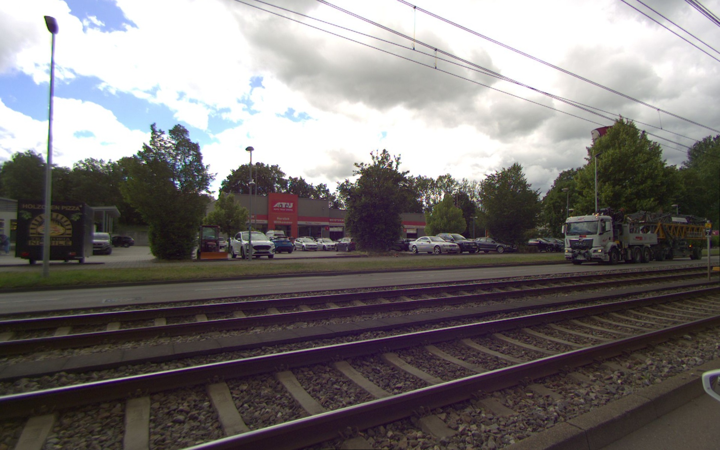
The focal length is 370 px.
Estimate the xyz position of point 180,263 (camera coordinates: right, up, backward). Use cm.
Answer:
(-779, -147, -1577)

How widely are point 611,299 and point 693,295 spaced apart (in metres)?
3.51

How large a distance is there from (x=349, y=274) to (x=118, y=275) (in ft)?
26.8

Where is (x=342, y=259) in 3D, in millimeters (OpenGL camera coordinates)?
(-1054, -1613, -19526)

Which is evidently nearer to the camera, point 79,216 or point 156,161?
point 79,216

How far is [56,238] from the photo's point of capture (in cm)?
1611

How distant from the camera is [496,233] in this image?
36.7 meters

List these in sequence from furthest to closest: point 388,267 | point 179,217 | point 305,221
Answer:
point 305,221 → point 179,217 → point 388,267

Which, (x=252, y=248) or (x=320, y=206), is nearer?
(x=252, y=248)

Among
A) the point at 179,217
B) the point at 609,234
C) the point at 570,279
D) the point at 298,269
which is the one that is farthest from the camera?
the point at 609,234

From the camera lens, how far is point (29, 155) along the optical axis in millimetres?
75574

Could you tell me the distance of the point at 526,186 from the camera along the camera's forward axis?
36574mm

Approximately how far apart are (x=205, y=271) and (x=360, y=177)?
46.1ft

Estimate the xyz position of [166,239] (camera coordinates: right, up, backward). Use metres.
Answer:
(-9.97, -0.57, -18.79)

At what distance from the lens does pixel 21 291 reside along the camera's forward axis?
1055 cm

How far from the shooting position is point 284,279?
12746mm

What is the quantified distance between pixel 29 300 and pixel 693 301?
1504cm

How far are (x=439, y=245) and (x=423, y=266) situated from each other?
31.6 feet

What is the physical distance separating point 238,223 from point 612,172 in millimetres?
33756

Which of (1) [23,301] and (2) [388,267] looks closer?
(1) [23,301]

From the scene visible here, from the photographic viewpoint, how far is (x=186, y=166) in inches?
779

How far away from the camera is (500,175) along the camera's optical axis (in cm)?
3612

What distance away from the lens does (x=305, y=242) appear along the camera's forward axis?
41088 mm
